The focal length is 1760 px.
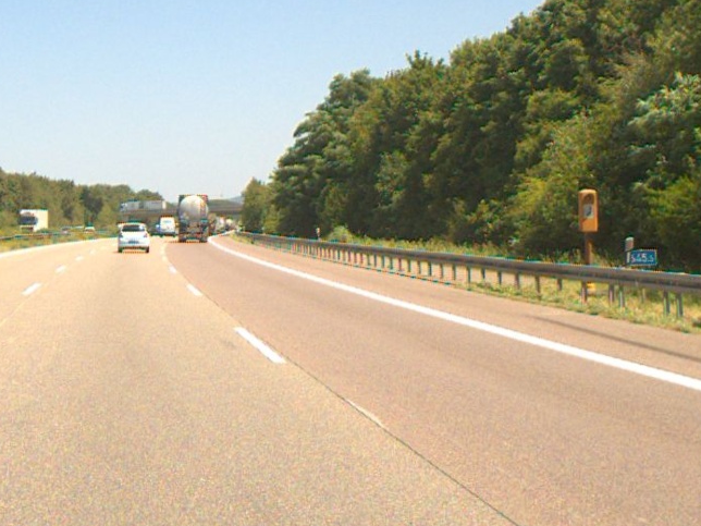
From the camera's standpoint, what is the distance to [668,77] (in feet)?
177

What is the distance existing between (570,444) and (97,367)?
713 cm

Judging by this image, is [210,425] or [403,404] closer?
[210,425]

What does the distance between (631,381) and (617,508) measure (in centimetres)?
801

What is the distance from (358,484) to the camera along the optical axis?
10.6 m

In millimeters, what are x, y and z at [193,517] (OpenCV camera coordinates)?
(-823, 1267, 9176)

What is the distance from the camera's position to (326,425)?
44.5ft

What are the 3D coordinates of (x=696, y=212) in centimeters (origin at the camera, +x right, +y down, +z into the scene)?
(870, -124, 4602)

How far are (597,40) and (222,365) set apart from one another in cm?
5744

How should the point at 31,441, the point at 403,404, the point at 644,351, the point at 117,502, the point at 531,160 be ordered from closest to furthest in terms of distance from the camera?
the point at 117,502
the point at 31,441
the point at 403,404
the point at 644,351
the point at 531,160

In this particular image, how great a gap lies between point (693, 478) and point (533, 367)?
8300mm

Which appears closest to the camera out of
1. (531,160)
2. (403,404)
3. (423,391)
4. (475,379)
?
(403,404)

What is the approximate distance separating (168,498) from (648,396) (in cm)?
751

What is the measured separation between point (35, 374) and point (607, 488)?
8559mm

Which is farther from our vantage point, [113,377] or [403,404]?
[113,377]

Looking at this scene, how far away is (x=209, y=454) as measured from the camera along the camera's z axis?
11.7 m

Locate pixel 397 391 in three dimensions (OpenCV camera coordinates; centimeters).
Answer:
(42, 112, 1642)

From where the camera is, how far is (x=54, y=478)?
34.2 ft

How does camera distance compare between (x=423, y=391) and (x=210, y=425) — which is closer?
(x=210, y=425)

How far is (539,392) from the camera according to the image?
1643cm

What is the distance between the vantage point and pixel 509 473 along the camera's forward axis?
11193mm

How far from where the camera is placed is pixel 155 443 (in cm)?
1213

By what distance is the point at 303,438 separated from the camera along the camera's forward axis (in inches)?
500
